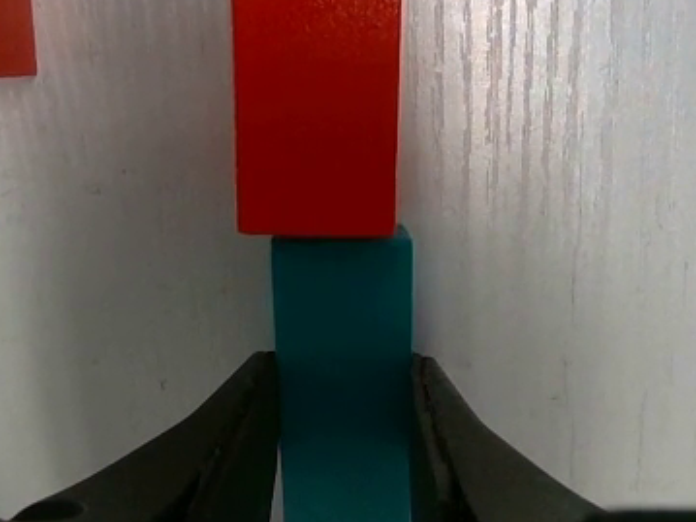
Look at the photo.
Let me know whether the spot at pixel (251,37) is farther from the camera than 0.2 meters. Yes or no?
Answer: No
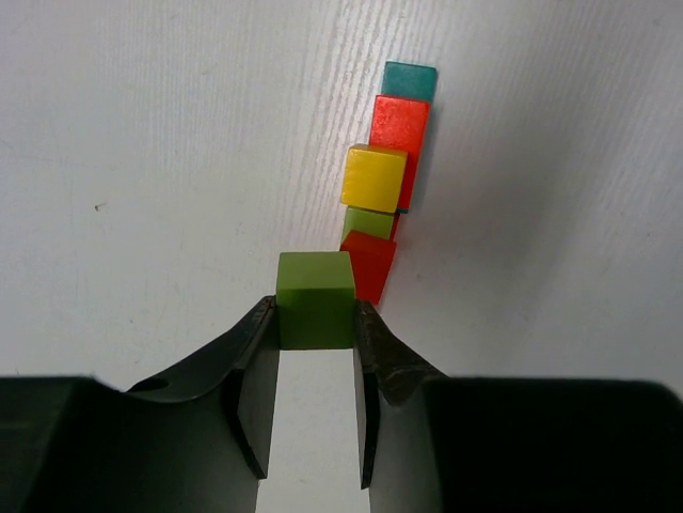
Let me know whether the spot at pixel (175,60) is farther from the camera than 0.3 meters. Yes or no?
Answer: No
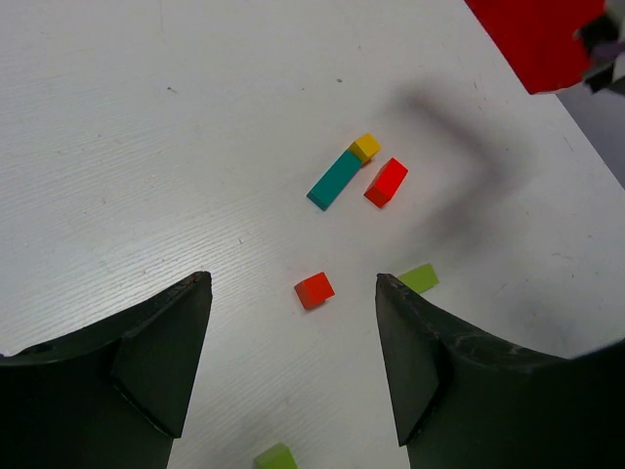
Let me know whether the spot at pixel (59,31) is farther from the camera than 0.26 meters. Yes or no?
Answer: Yes
